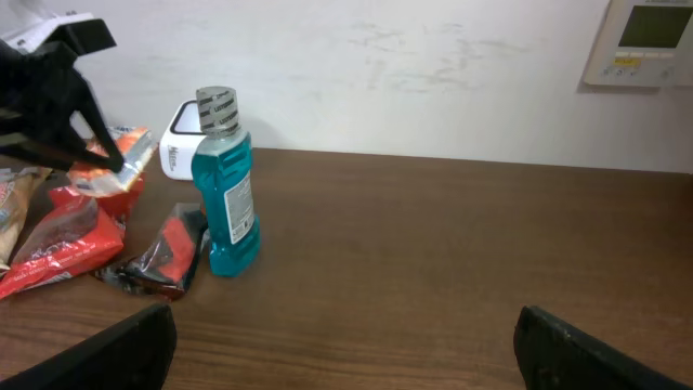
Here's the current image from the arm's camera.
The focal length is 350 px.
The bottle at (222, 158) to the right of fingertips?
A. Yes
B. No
B
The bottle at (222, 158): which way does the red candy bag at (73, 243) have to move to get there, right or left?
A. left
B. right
B
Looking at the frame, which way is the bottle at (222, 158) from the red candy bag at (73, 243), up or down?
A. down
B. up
B
